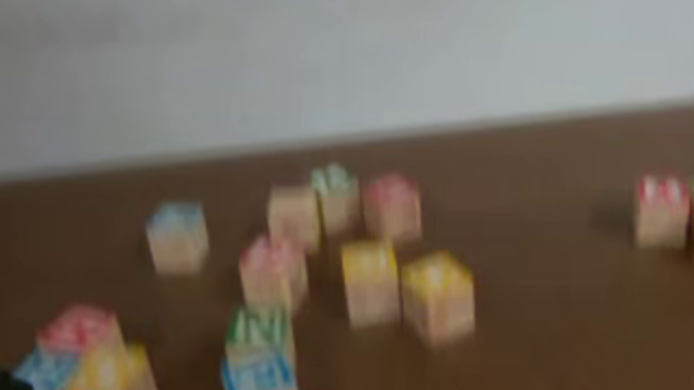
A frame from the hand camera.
Operator: How far away from the viewer does pixel (220, 191) sit? Report lengths in cm. No need to be exact. Spell it out.
Robot: Fifty-eight centimetres.
Operator: is pixel (482, 183) more distant from the lens than pixel (46, 159)
Robot: No.
Operator: Pixel (469, 356) vs pixel (133, 53): is the first one farther from the camera?
Robot: No.
Operator: Along the viewing direction, how far away is pixel (402, 5)? Report lengths in cm. No need to be exact. Spell it out.
Robot: Fifty-nine centimetres.
Operator: Give the 3D distance separating pixel (46, 159) and pixel (682, 11). Report lengths in cm. No need to be exact. Spell it out.
Robot: Fifty-eight centimetres.
Operator: How far is pixel (133, 53) away from pixel (220, 191)? Report lengths in cm. No need to be exact. Spell it out.
Robot: Fourteen centimetres.
Operator: Can you tell how far pixel (682, 11) is from the camera? Report lengths in cm. No need to be exact. Spell it out.
Robot: Sixty centimetres.
